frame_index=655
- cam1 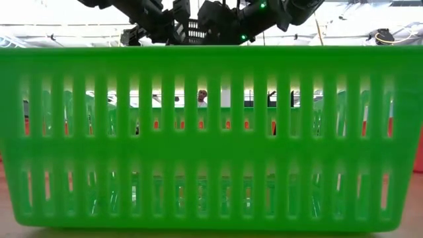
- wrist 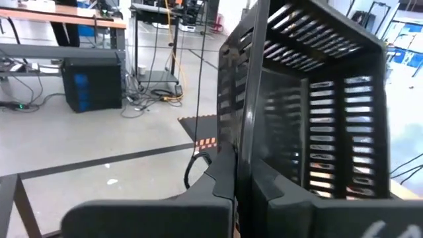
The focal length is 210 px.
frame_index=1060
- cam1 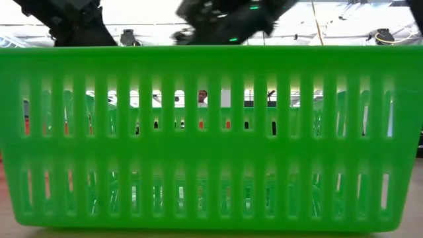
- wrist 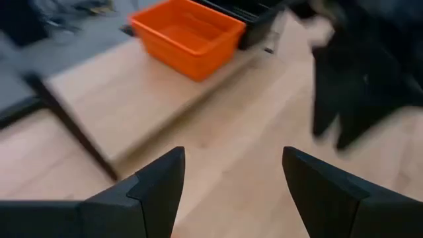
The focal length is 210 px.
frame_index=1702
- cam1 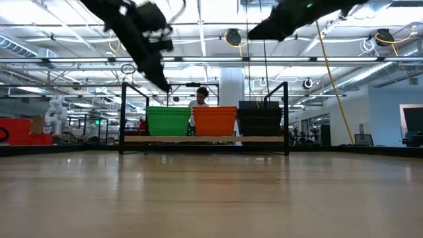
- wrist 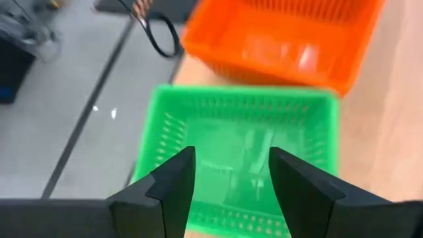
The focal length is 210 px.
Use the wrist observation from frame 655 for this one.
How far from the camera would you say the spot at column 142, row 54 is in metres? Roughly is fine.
It's about 3.8 m away.

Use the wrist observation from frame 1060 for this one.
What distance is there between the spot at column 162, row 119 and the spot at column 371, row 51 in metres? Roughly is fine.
It comes to 0.2 m.

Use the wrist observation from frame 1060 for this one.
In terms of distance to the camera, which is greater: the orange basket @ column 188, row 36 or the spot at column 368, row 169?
The orange basket @ column 188, row 36 is the farther one.

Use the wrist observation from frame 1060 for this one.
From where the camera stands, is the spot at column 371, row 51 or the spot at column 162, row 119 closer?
That's the spot at column 371, row 51.

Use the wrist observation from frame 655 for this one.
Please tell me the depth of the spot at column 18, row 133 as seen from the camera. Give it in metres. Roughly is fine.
Roughly 1.9 m.

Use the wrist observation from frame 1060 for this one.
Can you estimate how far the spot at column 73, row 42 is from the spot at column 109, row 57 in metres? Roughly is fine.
Roughly 2.3 m in a straight line.

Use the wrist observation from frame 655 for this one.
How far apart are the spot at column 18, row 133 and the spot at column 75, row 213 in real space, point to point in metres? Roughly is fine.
Close to 2.5 m.

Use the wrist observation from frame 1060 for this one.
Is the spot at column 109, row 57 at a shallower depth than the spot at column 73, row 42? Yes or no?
yes

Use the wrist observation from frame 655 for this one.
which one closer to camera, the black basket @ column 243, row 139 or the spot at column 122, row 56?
The black basket @ column 243, row 139 is nearer.

